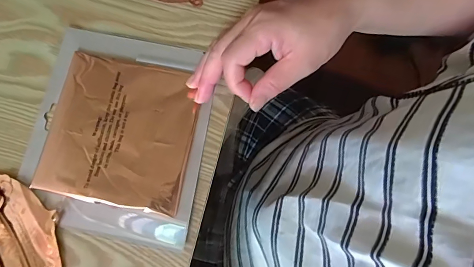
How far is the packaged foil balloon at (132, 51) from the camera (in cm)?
32.6
